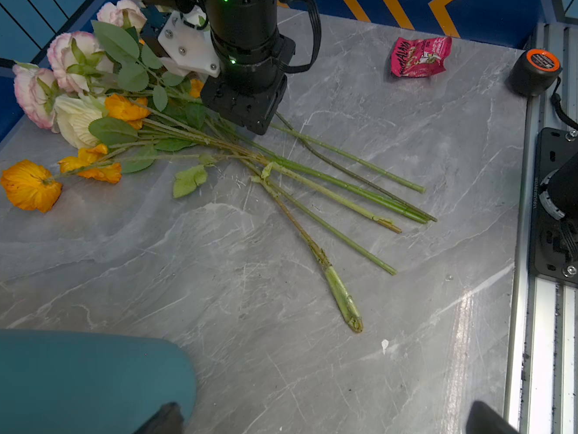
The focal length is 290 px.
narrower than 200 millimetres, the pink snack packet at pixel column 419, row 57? yes
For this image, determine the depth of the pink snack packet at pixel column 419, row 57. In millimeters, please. 428 millimetres
